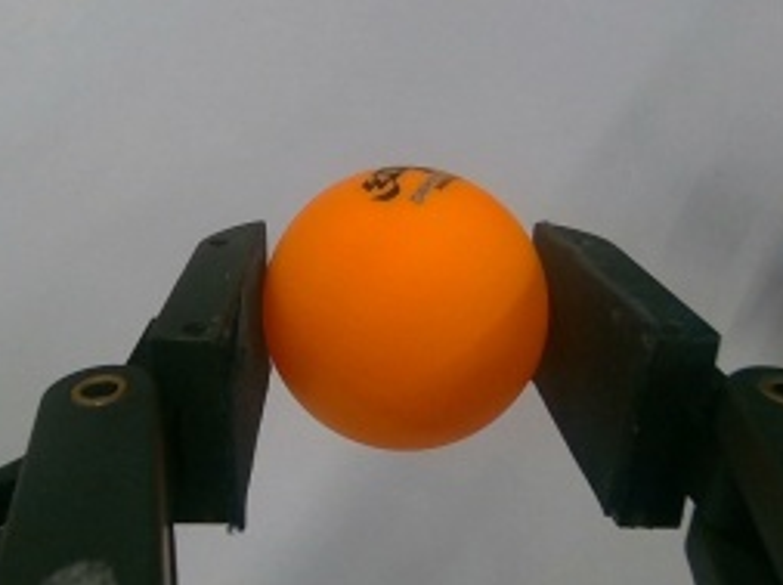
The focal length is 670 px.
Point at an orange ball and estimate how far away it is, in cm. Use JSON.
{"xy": [406, 295], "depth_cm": 8.5}
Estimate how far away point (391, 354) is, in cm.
8.5
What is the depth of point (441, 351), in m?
0.085
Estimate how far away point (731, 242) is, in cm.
27.8
